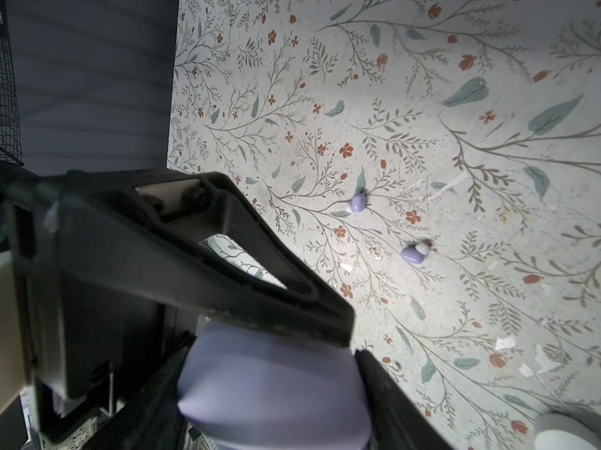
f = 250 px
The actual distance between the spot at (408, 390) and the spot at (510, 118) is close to 0.282 m.
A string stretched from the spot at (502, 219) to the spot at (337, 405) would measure 0.241 m.
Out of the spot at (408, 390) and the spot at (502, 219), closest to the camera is the spot at (502, 219).
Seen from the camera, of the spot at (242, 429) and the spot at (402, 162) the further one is the spot at (402, 162).
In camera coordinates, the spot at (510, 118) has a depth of 0.227 m.
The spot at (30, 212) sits 0.065 m from the camera.
